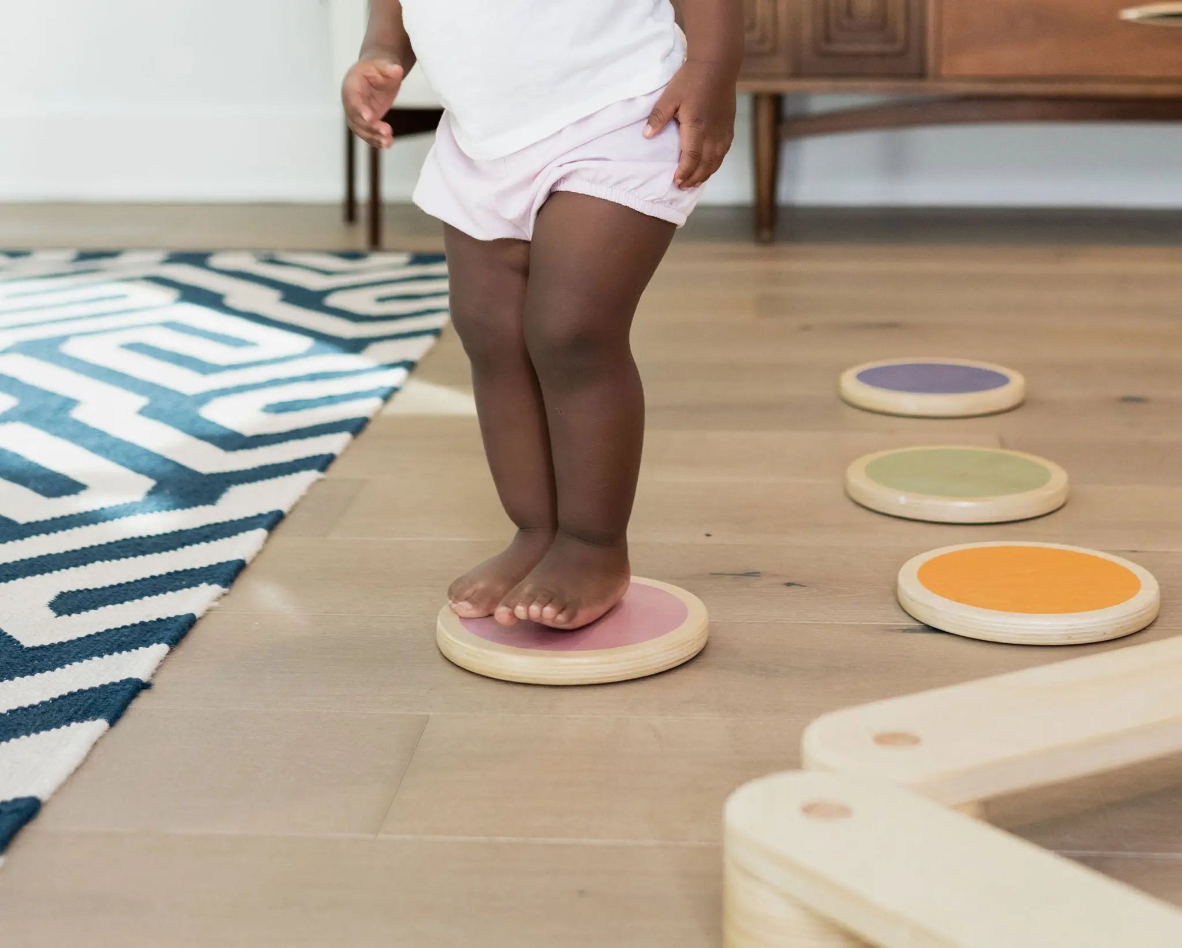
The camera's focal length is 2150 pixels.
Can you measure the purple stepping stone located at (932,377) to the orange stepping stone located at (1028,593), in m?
As the crow flies, the purple stepping stone located at (932,377) to the orange stepping stone located at (1028,593) is 0.797 m.
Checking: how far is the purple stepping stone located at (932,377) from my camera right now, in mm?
The estimated depth of the purple stepping stone located at (932,377) from the camera is 2682 mm.
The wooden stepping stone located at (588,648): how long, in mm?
The maximum extent of the wooden stepping stone located at (588,648) is roughly 225 mm.
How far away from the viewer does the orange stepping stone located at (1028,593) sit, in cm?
The orange stepping stone located at (1028,593) has a depth from the camera of 191.8 cm.
